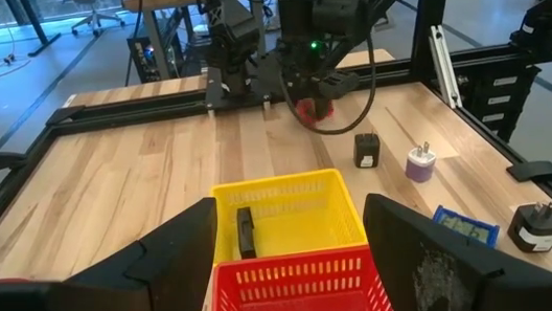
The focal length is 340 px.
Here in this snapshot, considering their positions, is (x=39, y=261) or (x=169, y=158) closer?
(x=39, y=261)

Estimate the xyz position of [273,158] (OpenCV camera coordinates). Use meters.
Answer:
(-0.005, 0.005, 0.524)

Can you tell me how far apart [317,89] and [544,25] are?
0.483m

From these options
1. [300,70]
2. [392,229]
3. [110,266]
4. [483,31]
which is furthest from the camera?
[483,31]

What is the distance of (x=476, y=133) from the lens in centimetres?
52.6

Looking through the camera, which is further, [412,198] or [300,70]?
[300,70]

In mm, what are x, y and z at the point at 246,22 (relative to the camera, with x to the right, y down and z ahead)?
(-52, -228, 574)

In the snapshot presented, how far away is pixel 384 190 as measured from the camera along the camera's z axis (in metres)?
0.449

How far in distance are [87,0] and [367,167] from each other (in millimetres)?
4764

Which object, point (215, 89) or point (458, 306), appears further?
point (215, 89)

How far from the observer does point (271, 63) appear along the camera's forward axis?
0.541 metres

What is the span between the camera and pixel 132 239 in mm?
421

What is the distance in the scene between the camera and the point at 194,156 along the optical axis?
54.8 cm

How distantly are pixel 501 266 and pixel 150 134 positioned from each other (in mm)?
618

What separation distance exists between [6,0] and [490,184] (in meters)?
5.310

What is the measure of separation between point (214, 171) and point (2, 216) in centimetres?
31.3

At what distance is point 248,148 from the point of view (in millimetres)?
553

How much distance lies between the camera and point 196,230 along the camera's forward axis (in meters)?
0.081

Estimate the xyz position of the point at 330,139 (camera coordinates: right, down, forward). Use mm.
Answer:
(88, -25, 550)

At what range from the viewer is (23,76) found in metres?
3.236

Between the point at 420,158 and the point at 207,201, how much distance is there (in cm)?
39.9

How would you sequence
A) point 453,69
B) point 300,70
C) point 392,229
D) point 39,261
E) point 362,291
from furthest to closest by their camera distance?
point 453,69, point 300,70, point 39,261, point 362,291, point 392,229

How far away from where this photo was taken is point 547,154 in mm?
1701
